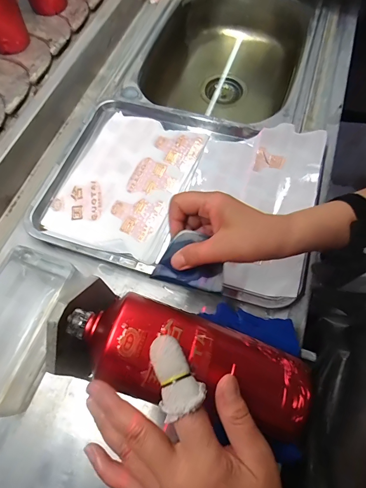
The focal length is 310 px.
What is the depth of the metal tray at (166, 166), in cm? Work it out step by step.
Endpoints: (39, 198), (309, 257)
Real size ~ 40.6 cm
Size in pixels = sqrt((309 - 39)**2 + (257 - 198)**2) = 276 px
Depth = focal length * real size / size in pixels = 310 * 40.6 / 276 = 45.6 cm
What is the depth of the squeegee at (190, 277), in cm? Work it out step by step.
Endpoints: (153, 270), (222, 289)
Real size ~ 7.4 cm
Size in pixels = sqrt((222 - 153)**2 + (289 - 270)**2) = 72 px
Depth = focal length * real size / size in pixels = 310 * 7.4 / 72 = 31.9 cm
